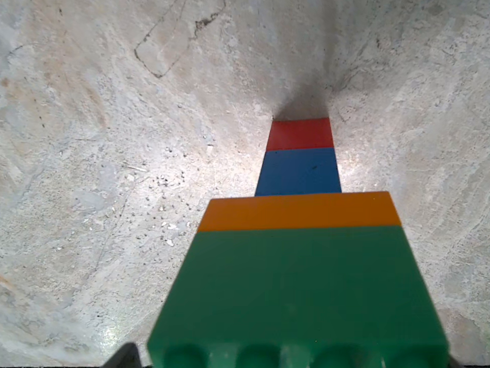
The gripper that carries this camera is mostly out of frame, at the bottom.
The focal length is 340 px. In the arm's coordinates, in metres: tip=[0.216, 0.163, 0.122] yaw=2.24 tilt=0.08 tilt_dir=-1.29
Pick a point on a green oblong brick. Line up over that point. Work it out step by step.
Green oblong brick: at (296, 289)
Going straight down, the gripper lands at: (276, 363)
Gap right in the image ~ 0.005 m
Gap up in the image ~ 0.028 m
Image right, in the arm's axes = (cos(yaw), sin(yaw)) = (cos(2.24), sin(2.24)) = (-0.620, 0.784)
Image up, in the arm's axes = (-sin(yaw), cos(yaw)) = (-0.784, -0.620)
Move = gap right * image right + gap up * image up = 0.005 * (-0.620, 0.784) + 0.028 * (-0.784, -0.620) = (-0.025, -0.013) m
Target = tip + move = (0.216, 0.163) + (-0.025, -0.013) = (0.191, 0.150) m
Distance to move = sqrt((-0.025)**2 + (-0.013)**2) = 0.028 m
Lined up already (within 0.02 m)? 0.028 >= 0.02, so no
